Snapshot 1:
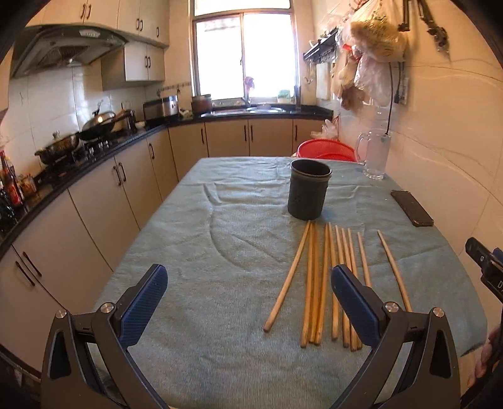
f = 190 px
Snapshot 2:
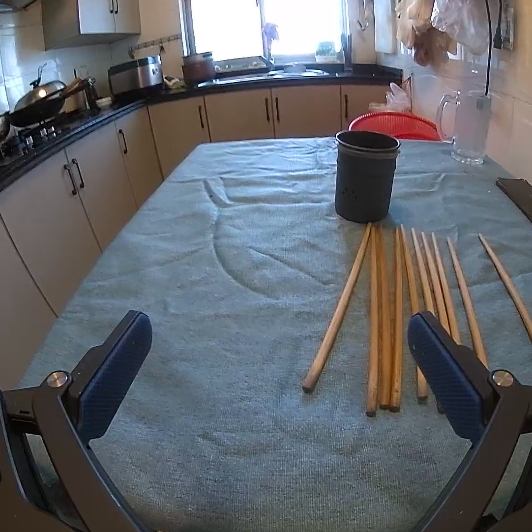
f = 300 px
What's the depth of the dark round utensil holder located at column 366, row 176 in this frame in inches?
Around 13.6in
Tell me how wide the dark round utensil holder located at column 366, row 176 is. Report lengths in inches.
Around 2.9in
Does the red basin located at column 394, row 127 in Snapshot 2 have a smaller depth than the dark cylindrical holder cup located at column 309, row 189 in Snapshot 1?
No
